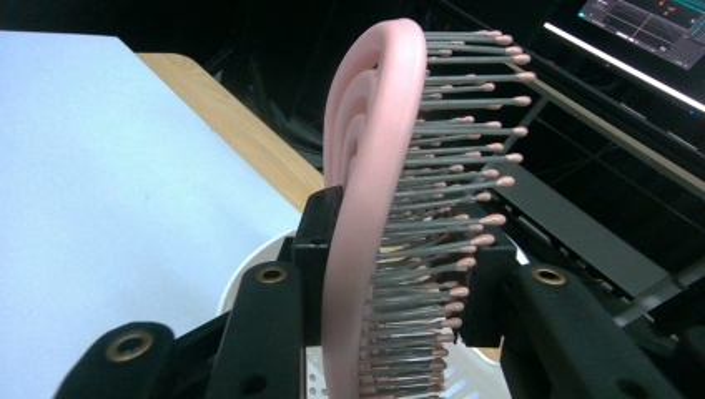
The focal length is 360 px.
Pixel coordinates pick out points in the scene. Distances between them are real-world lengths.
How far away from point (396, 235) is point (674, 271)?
5.697ft

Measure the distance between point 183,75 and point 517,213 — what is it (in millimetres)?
1543

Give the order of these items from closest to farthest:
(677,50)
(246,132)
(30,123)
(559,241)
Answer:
1. (30,123)
2. (246,132)
3. (677,50)
4. (559,241)

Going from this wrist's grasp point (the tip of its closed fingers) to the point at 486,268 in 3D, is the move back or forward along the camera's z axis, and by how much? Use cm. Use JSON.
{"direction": "back", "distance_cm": 3.4}

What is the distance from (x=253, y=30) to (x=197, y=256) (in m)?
1.25

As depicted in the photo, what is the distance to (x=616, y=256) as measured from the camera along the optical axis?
4.663 ft

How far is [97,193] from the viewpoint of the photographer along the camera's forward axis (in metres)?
0.28

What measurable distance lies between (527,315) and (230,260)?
0.25 meters

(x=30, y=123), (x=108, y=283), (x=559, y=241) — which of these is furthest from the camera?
(x=559, y=241)

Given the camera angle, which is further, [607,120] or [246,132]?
[607,120]

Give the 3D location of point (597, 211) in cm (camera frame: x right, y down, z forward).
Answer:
(97.8, 5.2, 142.8)

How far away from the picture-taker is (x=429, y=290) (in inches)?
3.18

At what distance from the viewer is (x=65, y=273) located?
223 mm

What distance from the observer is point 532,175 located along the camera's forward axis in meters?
1.52

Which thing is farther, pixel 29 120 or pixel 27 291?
pixel 29 120

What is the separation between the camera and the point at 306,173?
443 millimetres

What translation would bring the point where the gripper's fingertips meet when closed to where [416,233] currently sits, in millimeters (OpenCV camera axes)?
(5, 1, -32)

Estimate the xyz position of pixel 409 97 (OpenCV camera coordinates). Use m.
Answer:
(0.010, -0.017, 0.062)

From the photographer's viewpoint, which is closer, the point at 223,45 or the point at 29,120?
the point at 29,120

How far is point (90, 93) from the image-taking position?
0.35 metres

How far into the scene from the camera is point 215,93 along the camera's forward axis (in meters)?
0.49

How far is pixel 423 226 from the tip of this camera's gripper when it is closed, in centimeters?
3.4

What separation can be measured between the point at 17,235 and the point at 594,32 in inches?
60.82

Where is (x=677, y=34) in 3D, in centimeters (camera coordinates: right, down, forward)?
(100.1, -50.7, 110.8)

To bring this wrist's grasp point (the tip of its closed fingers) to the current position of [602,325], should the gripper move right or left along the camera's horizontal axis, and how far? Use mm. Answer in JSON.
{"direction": "right", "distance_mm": 32}

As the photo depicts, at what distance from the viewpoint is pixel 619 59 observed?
1.20 m
